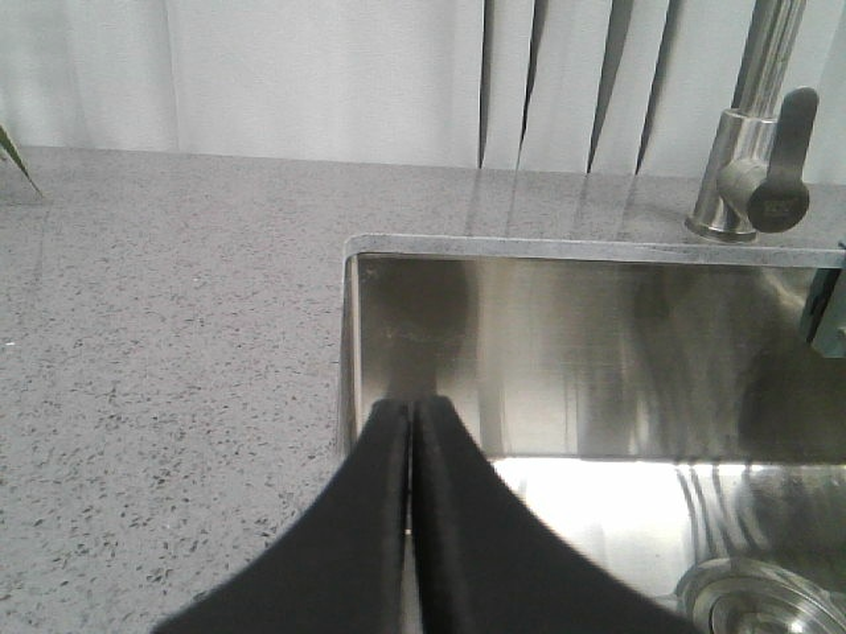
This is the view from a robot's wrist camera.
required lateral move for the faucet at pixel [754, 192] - Right
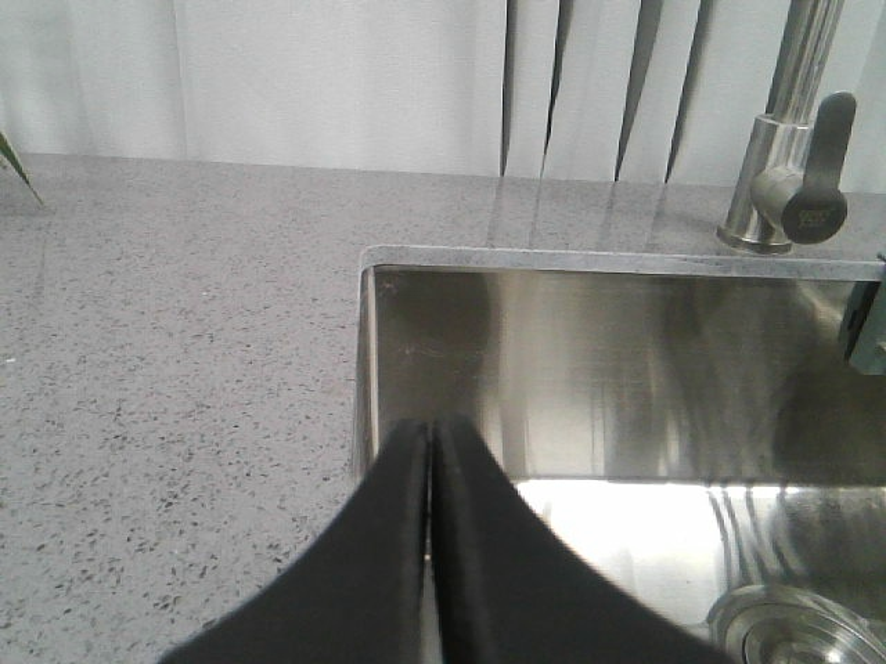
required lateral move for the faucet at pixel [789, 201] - Right
